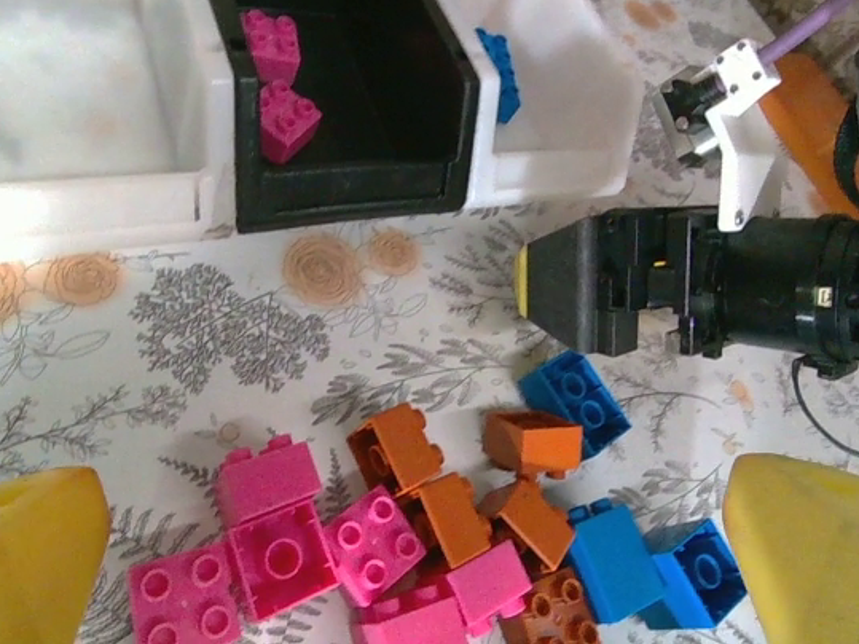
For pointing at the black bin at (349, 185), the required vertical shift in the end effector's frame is down.
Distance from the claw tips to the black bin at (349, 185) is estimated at 21 cm.
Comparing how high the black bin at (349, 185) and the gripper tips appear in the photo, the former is higher.
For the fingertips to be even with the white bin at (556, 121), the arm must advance 34 cm.
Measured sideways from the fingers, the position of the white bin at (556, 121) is 10 cm to the right.
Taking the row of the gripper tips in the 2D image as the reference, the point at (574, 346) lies above it.
